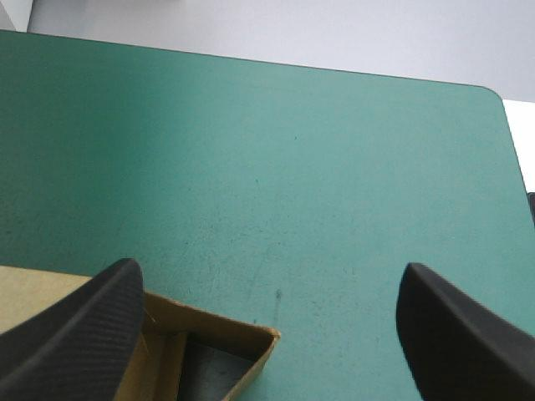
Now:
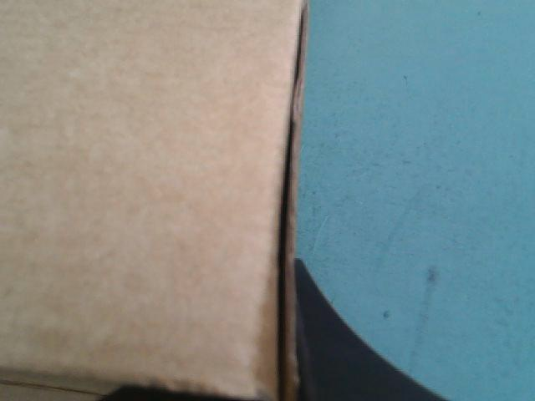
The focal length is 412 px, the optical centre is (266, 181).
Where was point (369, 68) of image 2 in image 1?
[236, 176]
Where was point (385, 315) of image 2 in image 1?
[255, 321]
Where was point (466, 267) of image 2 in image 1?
[296, 287]
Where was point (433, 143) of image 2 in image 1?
[275, 218]
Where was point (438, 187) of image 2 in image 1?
[279, 243]
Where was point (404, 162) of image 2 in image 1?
[259, 231]
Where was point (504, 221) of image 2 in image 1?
[315, 258]
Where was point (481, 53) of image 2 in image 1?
[298, 161]
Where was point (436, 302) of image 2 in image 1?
[281, 309]
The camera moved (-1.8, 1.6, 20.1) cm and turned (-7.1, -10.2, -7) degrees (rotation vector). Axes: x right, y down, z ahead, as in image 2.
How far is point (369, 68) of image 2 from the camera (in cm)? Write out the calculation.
In image 1: (236, 176)
Lens distortion: small
Without the rotation = (236, 176) rotated by (7.1, 10.2, 7) degrees = (314, 125)
Disparity in y = 125 - 68 = 57 px
Pixels from centre = 125 - 181 = -56 px
Depth = (focal length · move down - pixels from centre · move ahead) / disparity = (412 · 1.6 - (-56) · 20.1) / 57 = (659.2 - (-1125.6)) / 57 = 1784.8 / 57 = 31.3 cm
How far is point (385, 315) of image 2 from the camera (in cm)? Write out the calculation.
In image 1: (255, 321)
Lens distortion: small
Without the rotation = (255, 321) rotated by (7.1, 10.2, 7) degrees = (314, 269)
Disparity in x = 314 - 385 = -71 px
Pixels from centre = 314 - 266 = 48 px
Depth = (focal length · move right - pixels from centre · move ahead) / disparity = (412 · (-1.8) - 48 · 20.1) / (-71) = (-741.6 - 964.8) / (-71) = -1706.4 / (-71) = 24.0 cm
